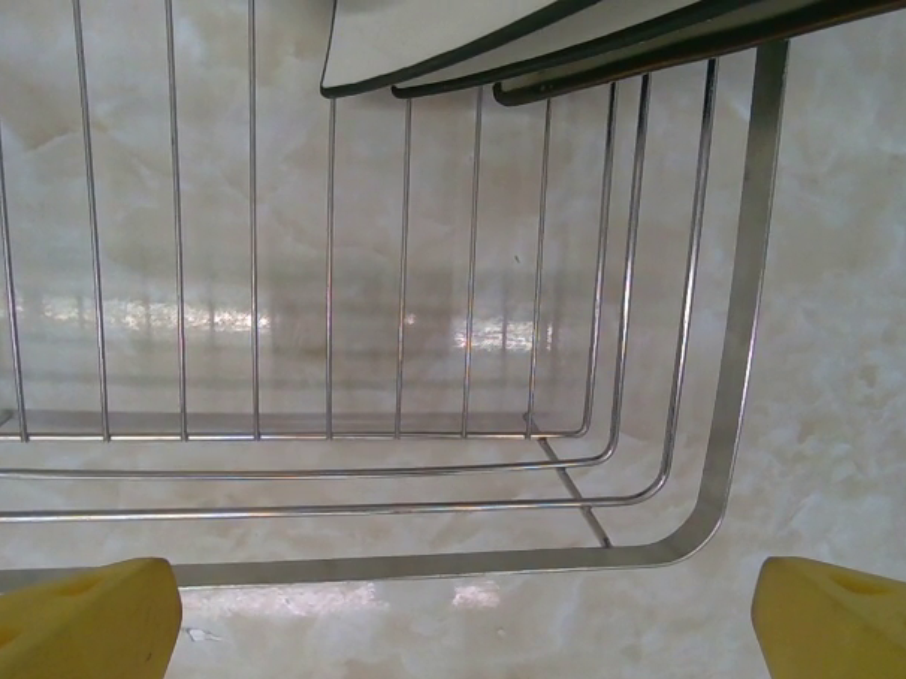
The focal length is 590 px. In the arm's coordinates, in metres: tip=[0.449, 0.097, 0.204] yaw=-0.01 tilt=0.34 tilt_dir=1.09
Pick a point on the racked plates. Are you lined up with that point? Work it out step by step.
Racked plates: at (434, 36)
Going straight down, the gripper lands at: (400, 380)
Offset right in the image ≈ 0.008 m
Offset up in the image ≈ 0.120 m
Image right, in the arm's axes = (cos(yaw), sin(yaw)) = (cos(-0.01), sin(-0.01)) = (1.000, -0.010)
Image up, in the arm's axes = (-sin(yaw), cos(yaw)) = (0.010, 1.000)
Move = offset right × image right + offset up × image up = 0.008 × (1.000, -0.010) + 0.120 × (0.010, 1.000) = (0.009, 0.120) m
New position = tip + move = (0.449, 0.097) + (0.009, 0.120) = (0.458, 0.217) m
Distance to move = √(0.009² + 0.120²) = 0.120 m
Lined up (within 0.02 m)? 0.120 ≥ 0.02, so no
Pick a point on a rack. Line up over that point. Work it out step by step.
Rack: at (725, 374)
Going straight down, the gripper lands at: (400, 380)
Offset right in the image ≈ 0.102 m
Offset up in the image ≈ 0.016 m
Image right, in the arm's axes = (cos(yaw), sin(yaw)) = (cos(-0.01), sin(-0.01)) = (1.000, -0.010)
Image up, in the arm's axes = (-sin(yaw), cos(yaw)) = (0.010, 1.000)
Move = offset right × image right + offset up × image up = 0.102 × (1.000, -0.010) + 0.016 × (0.010, 1.000) = (0.102, 0.015) m
New position = tip + move = (0.449, 0.097) + (0.102, 0.015) = (0.551, 0.112) m
Distance to move = √(0.102² + 0.015²) = 0.103 m
Already lined up (within 0.02 m)? 0.103 ≥ 0.02, so no
